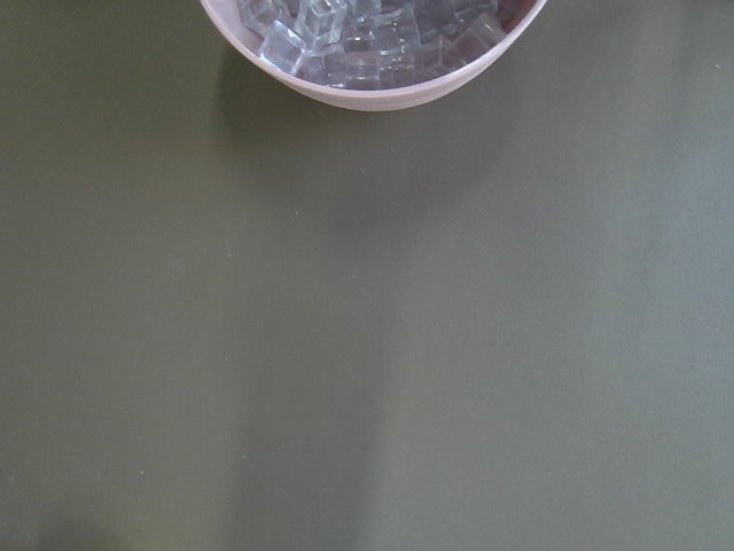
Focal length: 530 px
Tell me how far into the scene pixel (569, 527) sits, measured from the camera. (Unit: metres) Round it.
0.32 metres
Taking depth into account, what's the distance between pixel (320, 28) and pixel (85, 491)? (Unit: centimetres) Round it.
33 centimetres
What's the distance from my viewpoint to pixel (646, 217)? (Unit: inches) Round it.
13 inches
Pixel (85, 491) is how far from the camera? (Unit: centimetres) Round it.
36 centimetres
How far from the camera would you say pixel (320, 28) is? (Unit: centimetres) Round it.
30 centimetres
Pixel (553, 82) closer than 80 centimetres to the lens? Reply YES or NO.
YES
